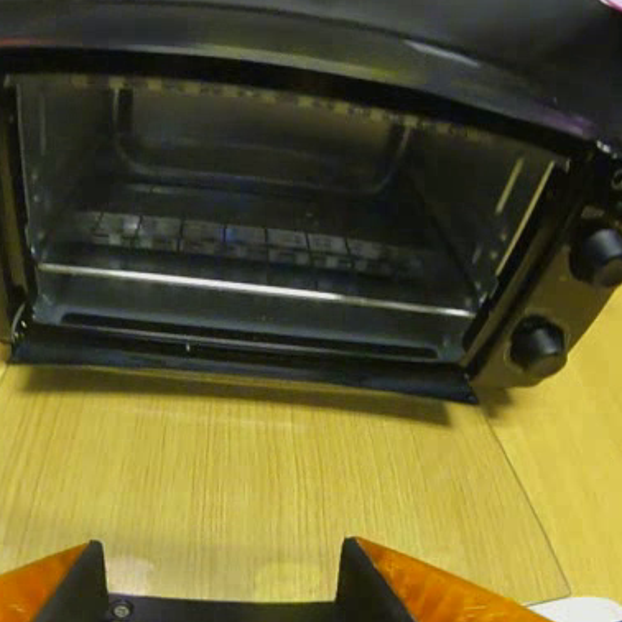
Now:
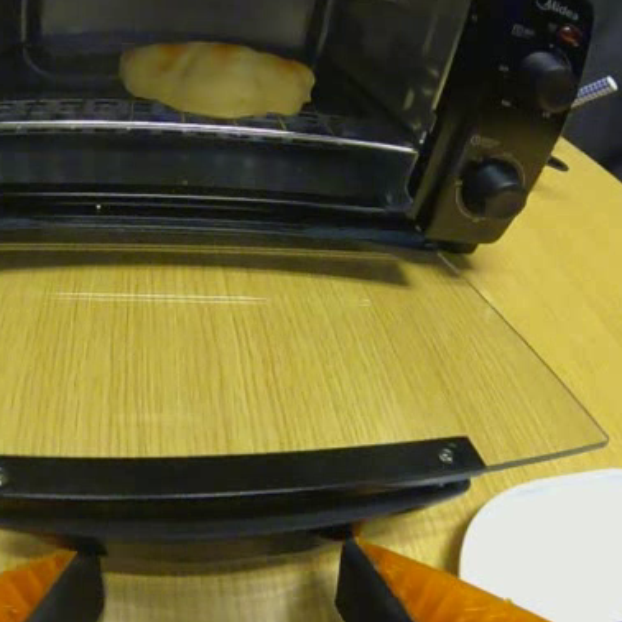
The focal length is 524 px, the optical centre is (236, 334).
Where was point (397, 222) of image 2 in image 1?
[449, 371]
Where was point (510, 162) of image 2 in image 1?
[559, 326]
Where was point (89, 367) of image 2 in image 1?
[175, 494]
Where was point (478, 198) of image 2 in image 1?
[524, 356]
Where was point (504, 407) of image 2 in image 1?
[508, 544]
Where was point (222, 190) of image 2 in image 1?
[299, 338]
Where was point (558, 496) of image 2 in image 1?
out of view
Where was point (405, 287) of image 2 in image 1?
[447, 427]
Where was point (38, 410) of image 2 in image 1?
[132, 529]
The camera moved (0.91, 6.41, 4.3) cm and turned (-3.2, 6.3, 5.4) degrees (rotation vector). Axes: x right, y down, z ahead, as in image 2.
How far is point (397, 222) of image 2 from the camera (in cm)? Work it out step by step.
Match in image 1: (449, 371)
Lens distortion: too large to triangulate
Depth by eye: about 26.1 cm
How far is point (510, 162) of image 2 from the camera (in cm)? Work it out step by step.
Match in image 1: (559, 326)
Lens distortion: too large to triangulate
Depth by eye: about 23.1 cm
